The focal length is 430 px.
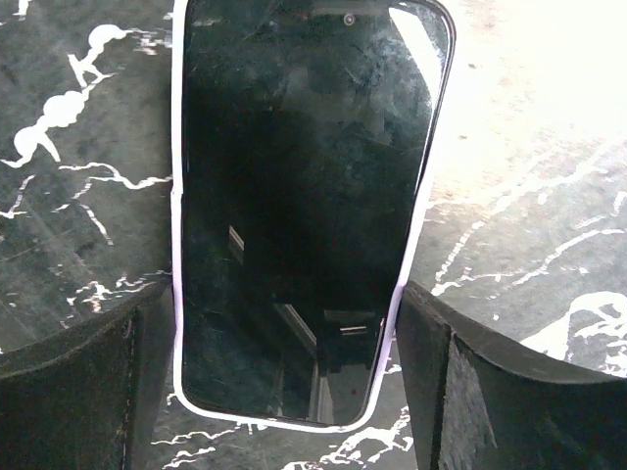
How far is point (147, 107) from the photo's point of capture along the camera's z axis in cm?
12.7

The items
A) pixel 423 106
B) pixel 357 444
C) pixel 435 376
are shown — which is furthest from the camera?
pixel 357 444

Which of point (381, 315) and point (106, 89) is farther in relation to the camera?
point (381, 315)

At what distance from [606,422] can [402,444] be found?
5.96 inches

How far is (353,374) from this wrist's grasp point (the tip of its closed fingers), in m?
0.040

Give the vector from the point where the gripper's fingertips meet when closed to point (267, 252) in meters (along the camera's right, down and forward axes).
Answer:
(-0.005, -0.014, -0.012)

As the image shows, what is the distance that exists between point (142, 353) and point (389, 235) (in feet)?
0.259

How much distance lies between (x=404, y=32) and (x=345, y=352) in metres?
0.103

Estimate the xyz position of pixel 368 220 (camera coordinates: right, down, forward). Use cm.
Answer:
(1.7, -0.4, 13.2)

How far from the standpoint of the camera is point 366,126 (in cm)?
12.2

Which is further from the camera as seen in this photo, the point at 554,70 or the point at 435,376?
the point at 554,70

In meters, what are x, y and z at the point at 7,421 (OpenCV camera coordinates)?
(-0.044, 0.027, 0.059)

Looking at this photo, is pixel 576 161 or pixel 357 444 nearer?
pixel 576 161

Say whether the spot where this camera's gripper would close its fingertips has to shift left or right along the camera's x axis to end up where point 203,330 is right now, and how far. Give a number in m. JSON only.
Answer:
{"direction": "left", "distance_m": 0.029}

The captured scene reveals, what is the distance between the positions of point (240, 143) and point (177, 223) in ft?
0.108

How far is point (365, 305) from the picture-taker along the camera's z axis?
0.144 meters

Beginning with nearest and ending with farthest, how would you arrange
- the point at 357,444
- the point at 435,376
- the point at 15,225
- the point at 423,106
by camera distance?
the point at 435,376
the point at 423,106
the point at 15,225
the point at 357,444

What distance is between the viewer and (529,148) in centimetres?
13.0

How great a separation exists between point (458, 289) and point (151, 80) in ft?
0.398

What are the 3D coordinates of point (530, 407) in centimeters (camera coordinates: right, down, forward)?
(3.0, 2.4, 5.7)

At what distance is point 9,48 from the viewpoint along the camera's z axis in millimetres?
121

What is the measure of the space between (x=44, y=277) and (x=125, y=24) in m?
0.092

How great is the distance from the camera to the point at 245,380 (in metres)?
0.154

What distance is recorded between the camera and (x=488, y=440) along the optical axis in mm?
71

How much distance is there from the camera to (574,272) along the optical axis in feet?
0.486

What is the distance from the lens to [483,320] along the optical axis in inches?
6.16

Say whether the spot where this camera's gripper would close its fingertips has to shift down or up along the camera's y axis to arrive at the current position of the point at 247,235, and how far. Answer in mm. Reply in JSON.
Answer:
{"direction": "up", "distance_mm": 19}
